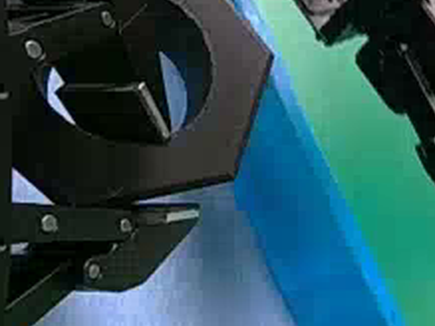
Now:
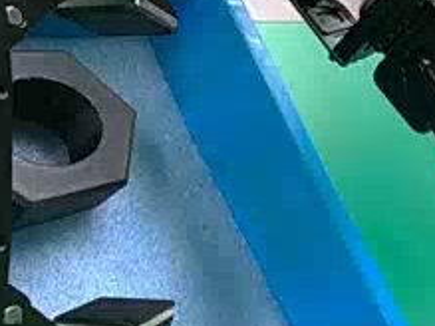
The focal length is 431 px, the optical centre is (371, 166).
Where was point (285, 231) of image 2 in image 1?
[277, 201]
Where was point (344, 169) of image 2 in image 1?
[339, 144]
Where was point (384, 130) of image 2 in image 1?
[380, 106]
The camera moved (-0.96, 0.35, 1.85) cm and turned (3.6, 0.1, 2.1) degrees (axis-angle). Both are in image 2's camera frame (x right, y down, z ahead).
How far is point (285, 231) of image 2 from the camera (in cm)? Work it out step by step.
In image 1: (277, 201)
Lens distortion: small
With the camera's turn undone = (277, 201) rotated by (-3.6, -0.1, -2.1) degrees = (277, 232)
Disparity in x = 277 − 285 = -8 px, too small to triangulate
Depth ≈ 34.0 cm
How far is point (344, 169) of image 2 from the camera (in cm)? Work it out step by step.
In image 1: (339, 144)
Lens distortion: small
With the camera's turn undone = (339, 144) rotated by (-3.6, -0.1, -2.1) degrees = (338, 172)
Disparity in x = 338 − 344 = -6 px, too small to triangulate
Depth ≈ 52.6 cm
